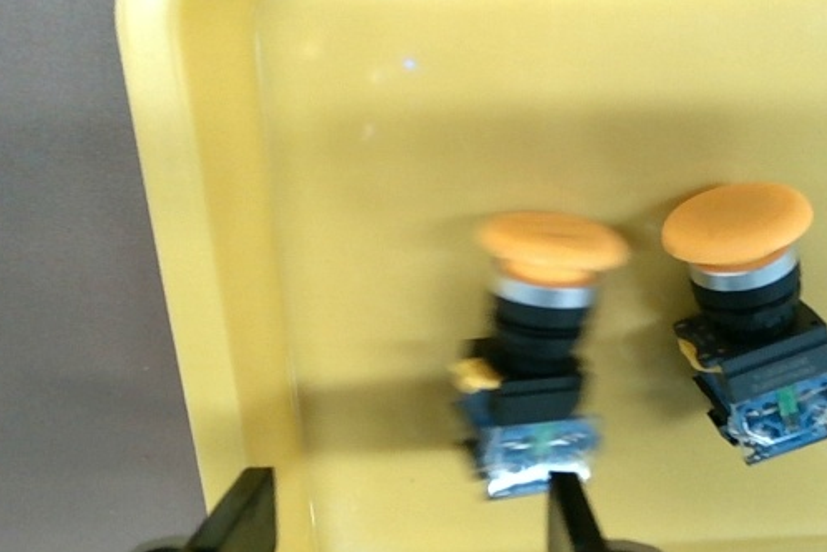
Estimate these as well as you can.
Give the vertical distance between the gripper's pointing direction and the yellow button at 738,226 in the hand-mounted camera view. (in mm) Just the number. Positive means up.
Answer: 69
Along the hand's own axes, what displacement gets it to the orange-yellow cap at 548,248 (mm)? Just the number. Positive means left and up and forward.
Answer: -37, 62, 29
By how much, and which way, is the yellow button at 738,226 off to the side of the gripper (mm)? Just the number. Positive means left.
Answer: -88
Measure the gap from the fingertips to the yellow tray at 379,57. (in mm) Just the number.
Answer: 119
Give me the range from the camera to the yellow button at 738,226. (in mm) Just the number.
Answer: 178
